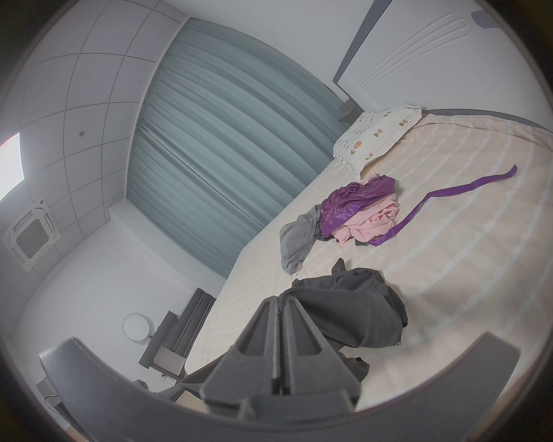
### Please tell me the depth of pixel (185,109) as seen from the camera. Roughly is fine.
4 ft.

### How far from the camera would you say pixel (204,299) is? Roughly is fine.
8 ft.

### Which is nearer to us in this shot, pixel (410,171) or pixel (254,271)?
Pixel (410,171).

### Which of pixel (157,191) and pixel (198,268) is the camera farther from?
Pixel (198,268).

### Could you check if pixel (184,218) is closer to the camera than 10 ft? True or false?
True.

